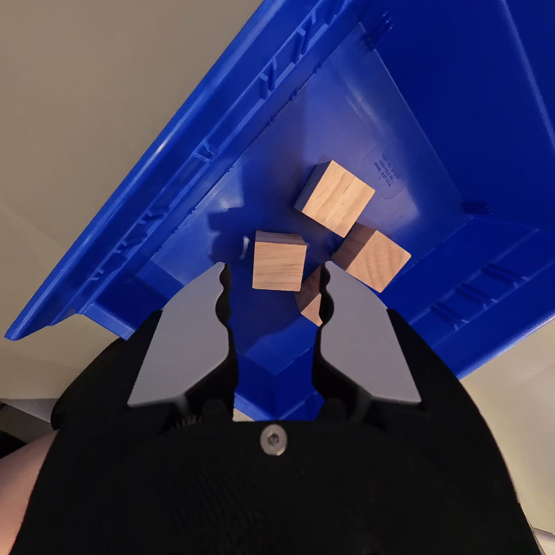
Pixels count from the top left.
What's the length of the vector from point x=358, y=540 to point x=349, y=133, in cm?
21.8

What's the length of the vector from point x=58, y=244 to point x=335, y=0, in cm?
25.3

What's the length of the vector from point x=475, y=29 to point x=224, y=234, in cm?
19.1

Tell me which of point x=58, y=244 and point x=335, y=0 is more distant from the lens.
point x=58, y=244

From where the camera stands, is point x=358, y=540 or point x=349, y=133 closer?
point x=358, y=540

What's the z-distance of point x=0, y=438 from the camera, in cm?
42.3

